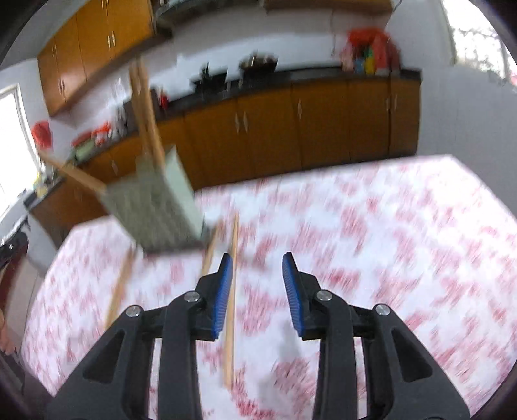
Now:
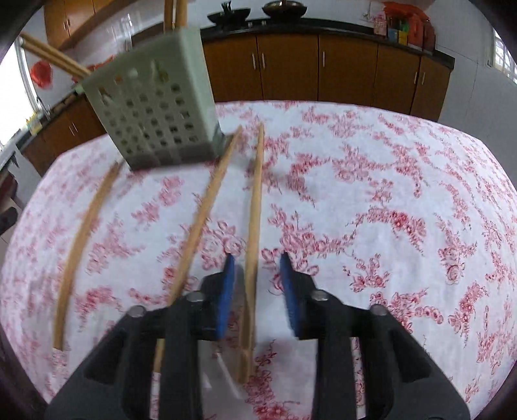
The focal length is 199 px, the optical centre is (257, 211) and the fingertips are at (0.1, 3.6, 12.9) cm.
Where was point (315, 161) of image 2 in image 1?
[276, 240]
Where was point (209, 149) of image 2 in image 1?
[199, 241]
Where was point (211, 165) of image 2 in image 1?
[202, 252]
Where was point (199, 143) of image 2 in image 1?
[191, 238]
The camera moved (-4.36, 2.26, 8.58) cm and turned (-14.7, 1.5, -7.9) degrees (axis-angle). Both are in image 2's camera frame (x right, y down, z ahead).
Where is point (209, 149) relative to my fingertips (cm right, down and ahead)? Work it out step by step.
In image 1: (199, 241)
Lens distortion: too large to triangulate
Depth by eye ≈ 20.0 cm
Right of the camera ≈ -5.1 cm
Down from the camera ≈ -6.5 cm
From the fingertips = (right, down, depth) - fingertips = (-5.1, -6.5, 20.0) - (0.1, 3.6, 12.9) = (-5.2, -10.1, 7.1) cm
Between the fingers? no
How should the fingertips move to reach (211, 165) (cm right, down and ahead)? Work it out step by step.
In image 1: (202, 252)
Lens distortion: too large to triangulate
Depth by eye ≈ 20.2 cm
Right of the camera ≈ -4.9 cm
Down from the camera ≈ -4.8 cm
From the fingertips = (right, down, depth) - fingertips = (-4.9, -4.8, 20.2) - (0.1, 3.6, 12.9) = (-5.0, -8.4, 7.3) cm
Between the fingers? no
